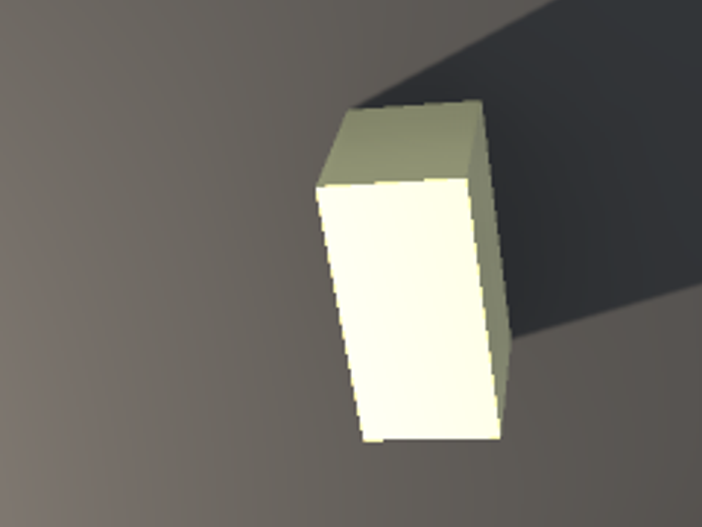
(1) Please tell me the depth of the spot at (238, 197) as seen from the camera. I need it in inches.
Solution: 11.0 inches
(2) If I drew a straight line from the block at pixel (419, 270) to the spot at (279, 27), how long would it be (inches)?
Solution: 2.3 inches
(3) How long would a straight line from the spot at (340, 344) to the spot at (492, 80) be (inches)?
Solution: 2.9 inches
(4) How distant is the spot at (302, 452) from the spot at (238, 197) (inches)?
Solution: 2.8 inches
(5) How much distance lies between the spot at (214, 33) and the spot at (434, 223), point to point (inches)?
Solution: 2.5 inches
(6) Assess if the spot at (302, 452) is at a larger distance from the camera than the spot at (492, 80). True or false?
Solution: true
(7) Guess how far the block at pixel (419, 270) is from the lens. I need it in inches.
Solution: 9.5 inches
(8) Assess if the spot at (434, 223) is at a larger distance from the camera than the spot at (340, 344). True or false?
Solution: false
